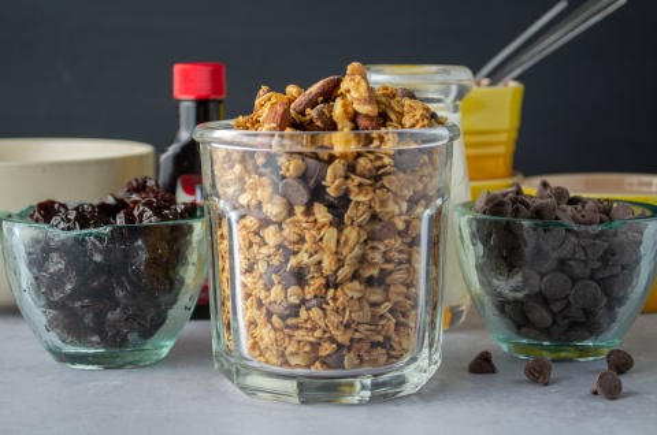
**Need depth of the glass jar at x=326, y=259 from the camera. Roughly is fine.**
623 mm

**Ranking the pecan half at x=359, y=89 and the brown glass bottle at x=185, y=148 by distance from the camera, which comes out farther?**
The brown glass bottle

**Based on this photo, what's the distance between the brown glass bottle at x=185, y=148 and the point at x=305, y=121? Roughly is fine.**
152 mm

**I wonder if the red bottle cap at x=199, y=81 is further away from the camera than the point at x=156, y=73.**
No

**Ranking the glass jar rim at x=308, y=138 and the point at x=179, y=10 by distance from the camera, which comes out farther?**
The point at x=179, y=10

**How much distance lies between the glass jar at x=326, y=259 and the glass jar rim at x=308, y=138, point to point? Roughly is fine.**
46 mm

